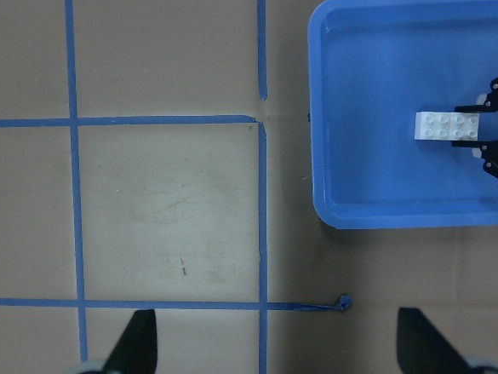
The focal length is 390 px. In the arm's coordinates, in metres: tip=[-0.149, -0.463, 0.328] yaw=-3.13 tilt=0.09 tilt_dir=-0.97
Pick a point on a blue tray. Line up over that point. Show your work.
Blue tray: at (392, 56)
Going straight down, the gripper lands at: (273, 206)
Gap right in the image ~ 0.143 m
Gap up in the image ~ 0.178 m
Image right, in the arm's axes = (cos(yaw), sin(yaw)) = (cos(-3.13), sin(-3.13)) = (-1.000, -0.012)
Image up, in the arm's axes = (-sin(yaw), cos(yaw)) = (0.012, -1.000)
Move = gap right * image right + gap up * image up = 0.143 * (-1.000, -0.012) + 0.178 * (0.012, -1.000) = (-0.141, -0.180) m
Goal = tip + move = (-0.149, -0.463) + (-0.141, -0.180) = (-0.290, -0.643) m
Distance to move = sqrt((-0.141)**2 + (-0.180)**2) = 0.229 m
Lined up before moving (within 0.02 m)? 0.229 >= 0.02, so no
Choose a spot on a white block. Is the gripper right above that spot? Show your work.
White block: at (434, 126)
Going straight down, the gripper lands at: (273, 206)
Gap right in the image ~ 0.186 m
Gap up in the image ~ 0.094 m
Image right, in the arm's axes = (cos(yaw), sin(yaw)) = (cos(-3.13), sin(-3.13)) = (-1.000, -0.012)
Image up, in the arm's axes = (-sin(yaw), cos(yaw)) = (0.012, -1.000)
Move = gap right * image right + gap up * image up = 0.186 * (-1.000, -0.012) + 0.094 * (0.012, -1.000) = (-0.185, -0.096) m
Goal = tip + move = (-0.149, -0.463) + (-0.185, -0.096) = (-0.334, -0.559) m
Distance to move = sqrt((-0.185)**2 + (-0.096)**2) = 0.208 m
Lined up (within 0.02 m)? 0.208 >= 0.02, so no
